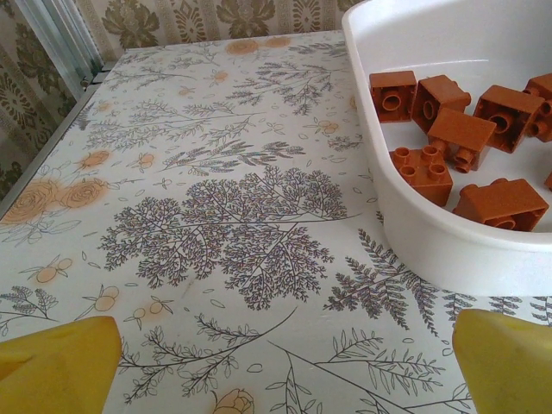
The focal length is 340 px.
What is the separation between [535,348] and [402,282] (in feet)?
0.354

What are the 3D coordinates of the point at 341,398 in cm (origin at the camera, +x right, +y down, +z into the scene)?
(2.7, 8.1, 14.2)

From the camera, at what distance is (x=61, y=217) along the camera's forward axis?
0.230 metres

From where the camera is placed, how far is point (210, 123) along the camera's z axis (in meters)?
0.287

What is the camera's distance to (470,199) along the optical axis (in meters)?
0.163

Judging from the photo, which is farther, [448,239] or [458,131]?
[458,131]

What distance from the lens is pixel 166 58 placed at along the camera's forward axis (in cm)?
38.3

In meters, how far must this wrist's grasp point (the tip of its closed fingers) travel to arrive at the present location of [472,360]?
0.049

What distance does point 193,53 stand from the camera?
0.383 meters

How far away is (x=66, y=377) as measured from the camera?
0.074 meters

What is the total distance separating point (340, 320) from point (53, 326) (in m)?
0.151

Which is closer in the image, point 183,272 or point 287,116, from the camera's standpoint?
point 183,272

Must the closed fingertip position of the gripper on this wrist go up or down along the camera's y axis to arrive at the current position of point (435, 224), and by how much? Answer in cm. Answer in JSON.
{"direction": "up", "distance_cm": 2.8}

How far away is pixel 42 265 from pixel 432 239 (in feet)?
0.720

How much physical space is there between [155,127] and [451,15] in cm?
26.3

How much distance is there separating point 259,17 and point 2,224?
336 millimetres

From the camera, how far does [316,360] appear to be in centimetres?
15.3

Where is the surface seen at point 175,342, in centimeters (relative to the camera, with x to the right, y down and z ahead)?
(-5.1, 6.7, 16.5)

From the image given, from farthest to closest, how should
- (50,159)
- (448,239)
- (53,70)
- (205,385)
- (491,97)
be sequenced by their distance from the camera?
(53,70) > (50,159) > (491,97) > (205,385) > (448,239)

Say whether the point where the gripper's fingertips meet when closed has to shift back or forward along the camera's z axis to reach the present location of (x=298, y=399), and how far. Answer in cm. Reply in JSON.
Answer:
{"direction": "forward", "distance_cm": 5.0}

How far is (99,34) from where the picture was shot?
416mm

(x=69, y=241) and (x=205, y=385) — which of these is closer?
(x=205, y=385)

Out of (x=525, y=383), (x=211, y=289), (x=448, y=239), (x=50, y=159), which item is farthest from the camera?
(x=50, y=159)

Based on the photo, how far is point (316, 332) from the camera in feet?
0.530

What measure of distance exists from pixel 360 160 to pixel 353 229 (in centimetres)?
6.2

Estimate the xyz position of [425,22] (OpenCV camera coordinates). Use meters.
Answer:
(0.121, -0.153, 0.275)

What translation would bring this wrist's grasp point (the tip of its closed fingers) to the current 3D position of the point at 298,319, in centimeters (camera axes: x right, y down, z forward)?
(0.8, 2.1, 7.3)
